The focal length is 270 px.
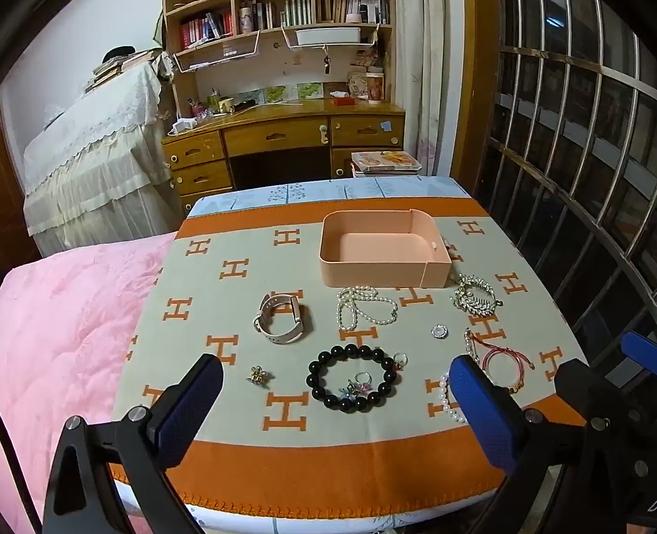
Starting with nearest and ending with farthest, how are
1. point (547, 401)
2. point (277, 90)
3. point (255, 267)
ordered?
point (547, 401), point (255, 267), point (277, 90)

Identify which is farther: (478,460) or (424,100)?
(424,100)

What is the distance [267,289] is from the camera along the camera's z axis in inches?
14.91

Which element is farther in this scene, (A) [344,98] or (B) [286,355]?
(A) [344,98]

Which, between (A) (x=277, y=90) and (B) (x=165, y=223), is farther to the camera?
(A) (x=277, y=90)

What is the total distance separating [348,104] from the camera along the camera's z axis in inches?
45.62

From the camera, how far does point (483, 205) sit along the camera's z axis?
948 mm

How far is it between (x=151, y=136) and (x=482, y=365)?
1603mm

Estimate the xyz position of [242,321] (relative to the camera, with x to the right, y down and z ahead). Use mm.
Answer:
(-114, 71, 338)

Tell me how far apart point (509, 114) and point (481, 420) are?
1.02m

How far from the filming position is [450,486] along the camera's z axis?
173 mm

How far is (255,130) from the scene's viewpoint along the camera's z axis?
1.08 m

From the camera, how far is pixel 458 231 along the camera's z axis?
457 millimetres

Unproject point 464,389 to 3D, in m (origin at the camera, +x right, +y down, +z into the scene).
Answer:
(0.053, 0.048, 0.088)

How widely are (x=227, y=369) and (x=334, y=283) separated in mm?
181

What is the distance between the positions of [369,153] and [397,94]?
416 mm

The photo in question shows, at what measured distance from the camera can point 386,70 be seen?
3.860 ft

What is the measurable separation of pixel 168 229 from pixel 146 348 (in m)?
1.21

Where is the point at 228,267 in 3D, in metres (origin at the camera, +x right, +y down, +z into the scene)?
(-0.162, -0.001, 0.419)

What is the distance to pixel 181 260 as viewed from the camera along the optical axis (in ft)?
1.45

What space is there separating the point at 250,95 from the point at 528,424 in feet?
5.97

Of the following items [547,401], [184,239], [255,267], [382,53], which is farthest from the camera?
[382,53]

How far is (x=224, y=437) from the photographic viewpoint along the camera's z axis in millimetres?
226
